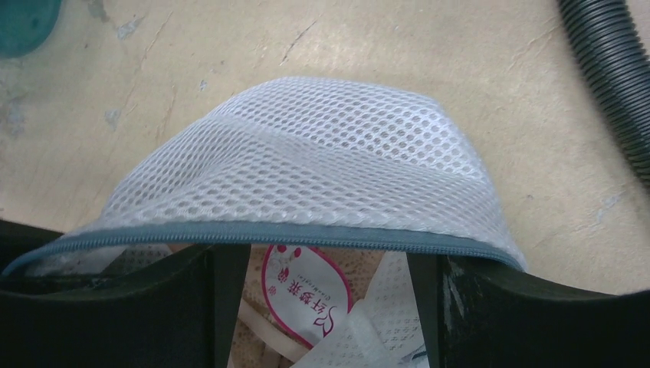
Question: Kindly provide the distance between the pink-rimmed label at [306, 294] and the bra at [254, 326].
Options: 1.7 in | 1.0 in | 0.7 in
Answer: 1.7 in

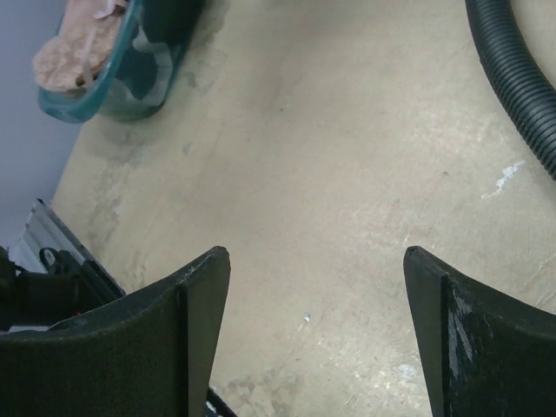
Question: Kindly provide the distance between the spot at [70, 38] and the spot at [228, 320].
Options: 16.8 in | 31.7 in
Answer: 16.8 in

